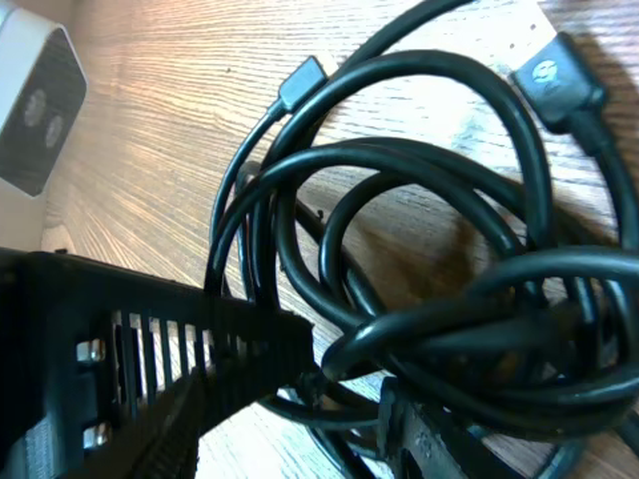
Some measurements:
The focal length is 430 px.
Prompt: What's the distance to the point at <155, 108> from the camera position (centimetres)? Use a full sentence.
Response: Along the camera's viewing axis, the point at <155, 108> is 32.2 centimeters out.

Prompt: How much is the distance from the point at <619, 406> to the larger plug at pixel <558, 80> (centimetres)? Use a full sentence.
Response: Going straight from the point at <619, 406> to the larger plug at pixel <558, 80> covers 7.3 centimeters.

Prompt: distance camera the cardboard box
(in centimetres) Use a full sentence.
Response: I don't see any cardboard box in this image.

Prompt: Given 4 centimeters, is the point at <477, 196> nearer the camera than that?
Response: nope

